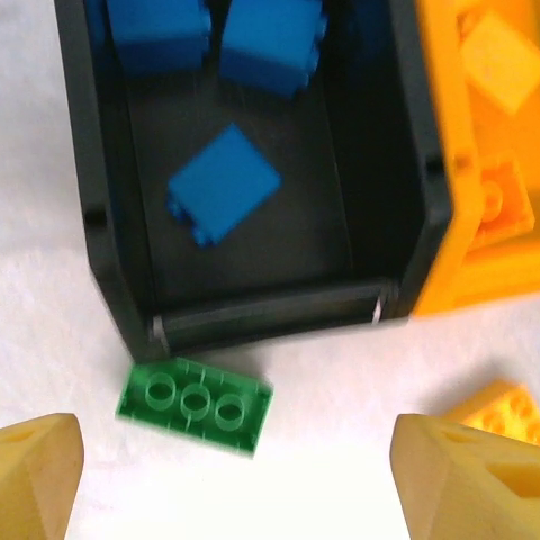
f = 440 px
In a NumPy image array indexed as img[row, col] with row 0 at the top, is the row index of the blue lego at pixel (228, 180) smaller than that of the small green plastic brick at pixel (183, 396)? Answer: yes
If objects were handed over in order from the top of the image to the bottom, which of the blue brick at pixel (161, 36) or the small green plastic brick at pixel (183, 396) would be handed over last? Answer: the small green plastic brick
